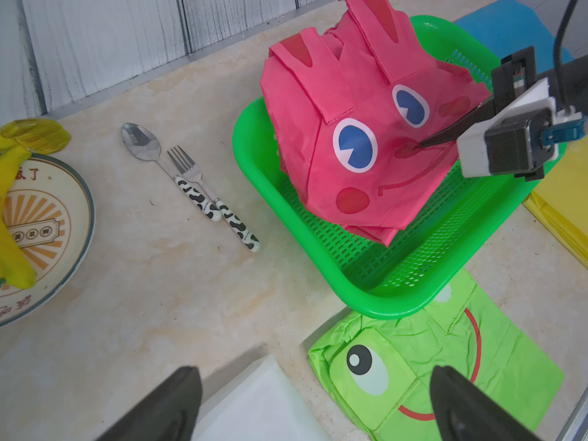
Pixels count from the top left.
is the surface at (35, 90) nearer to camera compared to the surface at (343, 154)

no

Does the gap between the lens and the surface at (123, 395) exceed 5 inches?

yes

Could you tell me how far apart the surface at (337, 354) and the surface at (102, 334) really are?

Taking depth into account, the surface at (337, 354) and the surface at (102, 334) are 10.2 inches apart.

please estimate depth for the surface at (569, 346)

The surface at (569, 346) lies at roughly 11.5 inches from the camera.

